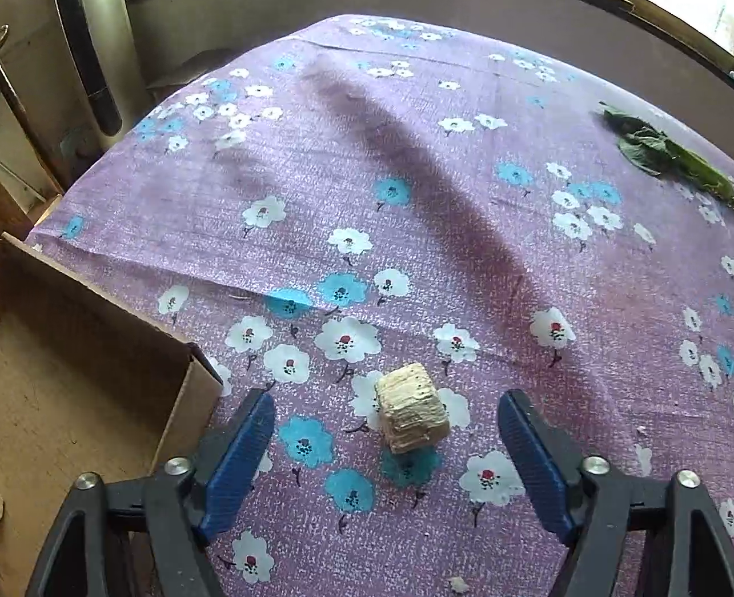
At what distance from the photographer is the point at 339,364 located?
0.146 metres

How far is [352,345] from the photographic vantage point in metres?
0.150

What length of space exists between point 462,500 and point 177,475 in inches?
3.98

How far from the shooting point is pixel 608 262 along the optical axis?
17.3 centimetres

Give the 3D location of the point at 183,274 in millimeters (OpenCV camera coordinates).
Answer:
(-100, -13, 171)

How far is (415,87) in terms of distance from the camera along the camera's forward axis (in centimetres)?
28.1

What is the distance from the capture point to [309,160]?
0.717 feet

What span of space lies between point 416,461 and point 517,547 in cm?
5.7

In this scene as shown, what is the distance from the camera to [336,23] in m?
0.393

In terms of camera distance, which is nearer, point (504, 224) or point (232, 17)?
point (504, 224)

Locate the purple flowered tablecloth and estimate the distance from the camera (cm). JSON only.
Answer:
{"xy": [445, 187], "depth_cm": 18.0}

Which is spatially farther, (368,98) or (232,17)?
(232,17)

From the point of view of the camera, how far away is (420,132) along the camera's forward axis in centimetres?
20.4

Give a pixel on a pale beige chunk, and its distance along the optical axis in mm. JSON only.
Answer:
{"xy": [412, 415], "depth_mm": 111}

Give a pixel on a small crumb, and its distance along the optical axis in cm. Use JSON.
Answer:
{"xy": [458, 582], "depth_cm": 9.7}

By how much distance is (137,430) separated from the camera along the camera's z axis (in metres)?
0.123

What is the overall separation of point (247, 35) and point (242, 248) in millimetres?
1420

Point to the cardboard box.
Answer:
(50, 387)

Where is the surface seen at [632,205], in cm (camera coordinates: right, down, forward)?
(19.9, -7.2, 20.3)

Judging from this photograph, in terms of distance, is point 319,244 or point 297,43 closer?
point 319,244

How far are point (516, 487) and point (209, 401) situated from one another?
12.7 centimetres
